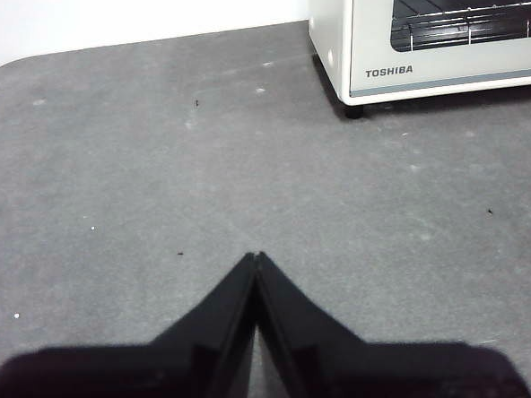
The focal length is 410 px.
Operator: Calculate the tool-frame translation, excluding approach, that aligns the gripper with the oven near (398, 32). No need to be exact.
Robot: Shift 12 cm right and 7 cm up.
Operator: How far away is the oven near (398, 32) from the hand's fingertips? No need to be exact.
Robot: 29 cm from the fingertips.
